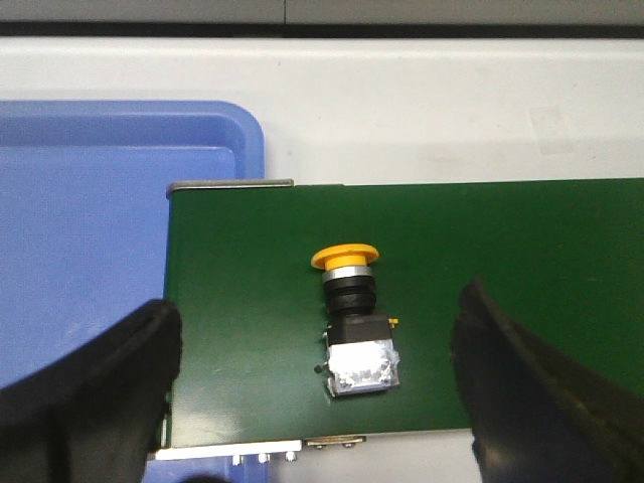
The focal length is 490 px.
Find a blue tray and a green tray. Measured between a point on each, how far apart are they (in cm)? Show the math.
Blue tray: pixel (88, 168), depth: about 37.9 cm
Green tray: pixel (555, 251), depth: about 30.7 cm
Offset across the image: about 32.8 cm
Depth offset = 37.9 - 30.7 = 7.2 cm
Distance = sqrt(offset across the image^2 + depth offset^2) = sqrt(32.8^2 + 7.2^2) = 33.6 cm
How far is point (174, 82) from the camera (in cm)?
41.9
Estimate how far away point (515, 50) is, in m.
0.462
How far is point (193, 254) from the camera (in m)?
0.291
